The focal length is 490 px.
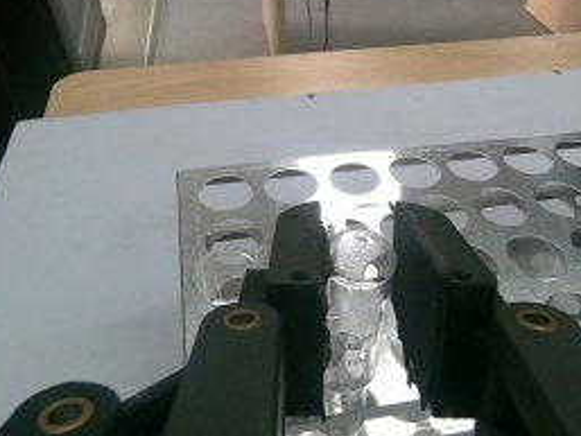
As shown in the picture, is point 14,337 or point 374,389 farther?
point 14,337

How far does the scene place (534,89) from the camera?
36.5 centimetres

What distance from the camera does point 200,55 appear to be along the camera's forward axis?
1.83 metres

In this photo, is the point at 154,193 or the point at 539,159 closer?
the point at 539,159

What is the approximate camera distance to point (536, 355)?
62mm

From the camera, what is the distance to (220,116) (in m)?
0.34

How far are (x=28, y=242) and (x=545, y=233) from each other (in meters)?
0.24

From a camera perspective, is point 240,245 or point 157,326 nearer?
point 240,245

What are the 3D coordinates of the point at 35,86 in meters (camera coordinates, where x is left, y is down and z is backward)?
(0.662, -0.340, -1.307)

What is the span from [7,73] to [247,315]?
1.39 meters

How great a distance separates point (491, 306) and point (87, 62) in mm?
1697

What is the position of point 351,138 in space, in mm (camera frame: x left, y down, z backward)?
(-40, -51, -322)

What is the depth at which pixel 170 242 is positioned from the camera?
0.26 m

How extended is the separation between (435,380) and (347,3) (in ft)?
7.38

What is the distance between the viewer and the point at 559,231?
160mm

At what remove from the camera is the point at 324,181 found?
0.589 feet

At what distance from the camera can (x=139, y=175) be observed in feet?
0.98

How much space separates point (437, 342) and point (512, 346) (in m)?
0.02

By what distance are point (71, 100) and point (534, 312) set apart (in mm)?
402

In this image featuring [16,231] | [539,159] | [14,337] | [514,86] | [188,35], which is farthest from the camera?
[188,35]

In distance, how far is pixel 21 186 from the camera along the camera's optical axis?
293mm

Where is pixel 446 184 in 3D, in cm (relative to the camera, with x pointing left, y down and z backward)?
(-5.7, -1.2, -17.7)

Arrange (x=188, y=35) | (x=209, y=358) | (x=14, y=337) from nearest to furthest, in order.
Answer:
(x=209, y=358) → (x=14, y=337) → (x=188, y=35)
